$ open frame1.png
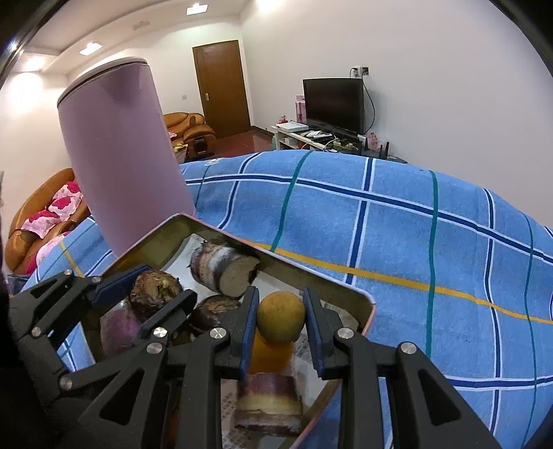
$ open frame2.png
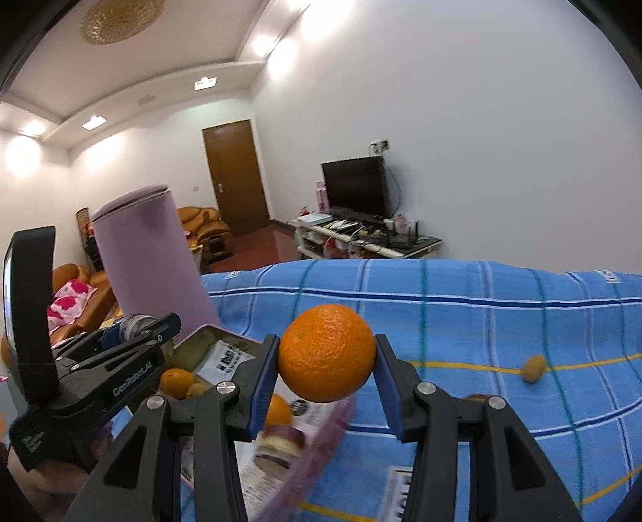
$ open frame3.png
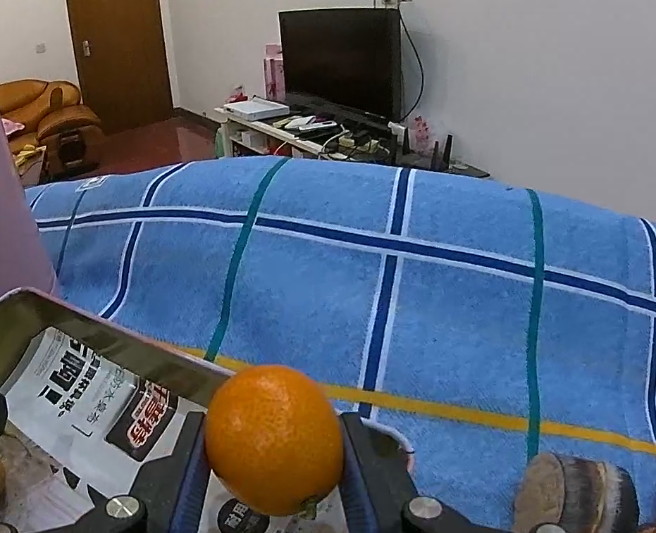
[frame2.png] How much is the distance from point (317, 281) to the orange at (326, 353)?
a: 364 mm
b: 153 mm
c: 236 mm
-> c
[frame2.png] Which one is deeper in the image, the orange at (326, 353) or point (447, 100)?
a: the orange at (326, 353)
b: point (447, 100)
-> b
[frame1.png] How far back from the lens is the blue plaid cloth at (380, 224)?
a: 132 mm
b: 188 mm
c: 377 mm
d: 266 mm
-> b
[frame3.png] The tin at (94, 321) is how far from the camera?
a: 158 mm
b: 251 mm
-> a
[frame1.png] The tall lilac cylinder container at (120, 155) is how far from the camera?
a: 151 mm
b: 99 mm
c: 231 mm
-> a
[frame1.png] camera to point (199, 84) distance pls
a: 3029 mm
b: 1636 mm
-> a
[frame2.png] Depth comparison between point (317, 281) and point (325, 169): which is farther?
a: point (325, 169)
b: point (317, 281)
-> a
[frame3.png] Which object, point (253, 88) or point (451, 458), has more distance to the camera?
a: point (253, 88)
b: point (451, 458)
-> a
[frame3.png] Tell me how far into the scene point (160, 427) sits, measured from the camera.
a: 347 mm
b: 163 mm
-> b
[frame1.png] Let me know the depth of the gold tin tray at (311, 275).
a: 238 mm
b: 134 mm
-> b
